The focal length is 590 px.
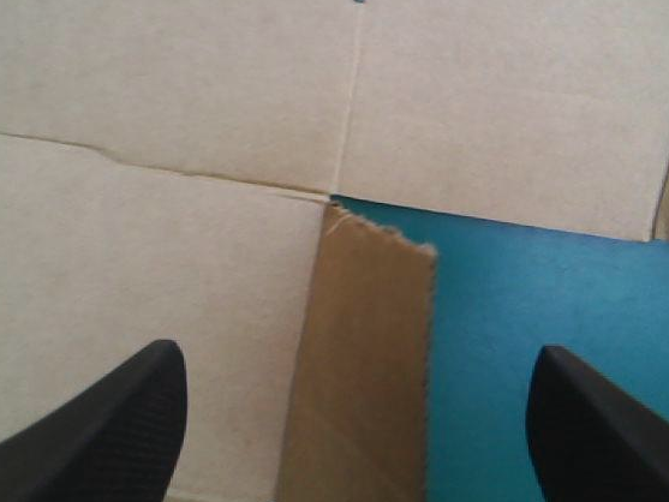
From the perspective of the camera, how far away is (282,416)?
0.213 meters

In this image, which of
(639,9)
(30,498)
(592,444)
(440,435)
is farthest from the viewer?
(440,435)

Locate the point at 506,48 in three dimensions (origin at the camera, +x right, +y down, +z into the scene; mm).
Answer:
(54, -63, 183)

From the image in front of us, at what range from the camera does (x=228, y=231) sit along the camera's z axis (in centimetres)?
20.1

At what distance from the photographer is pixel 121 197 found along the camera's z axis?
0.202 meters

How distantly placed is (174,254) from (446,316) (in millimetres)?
95

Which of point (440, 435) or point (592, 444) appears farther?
point (440, 435)

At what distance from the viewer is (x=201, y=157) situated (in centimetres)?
19.7

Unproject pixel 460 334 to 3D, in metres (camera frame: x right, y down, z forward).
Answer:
(0.043, 0.028, 0.202)

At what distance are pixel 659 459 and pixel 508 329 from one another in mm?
121

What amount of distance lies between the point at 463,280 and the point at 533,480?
76 mm

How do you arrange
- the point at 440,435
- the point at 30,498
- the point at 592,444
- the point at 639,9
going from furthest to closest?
1. the point at 440,435
2. the point at 639,9
3. the point at 592,444
4. the point at 30,498

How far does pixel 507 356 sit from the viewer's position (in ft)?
0.662

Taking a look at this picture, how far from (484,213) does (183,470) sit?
14.0 cm

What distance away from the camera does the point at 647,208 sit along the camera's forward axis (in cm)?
18.9

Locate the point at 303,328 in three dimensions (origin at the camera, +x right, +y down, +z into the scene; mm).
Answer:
(-11, 27, 205)

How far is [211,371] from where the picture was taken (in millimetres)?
210

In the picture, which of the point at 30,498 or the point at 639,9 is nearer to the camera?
the point at 30,498

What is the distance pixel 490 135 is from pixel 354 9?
2.31 inches

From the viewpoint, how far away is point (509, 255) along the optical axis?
0.195m

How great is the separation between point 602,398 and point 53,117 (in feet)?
0.601

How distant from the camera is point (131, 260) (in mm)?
205

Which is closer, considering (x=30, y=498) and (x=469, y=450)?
(x=30, y=498)
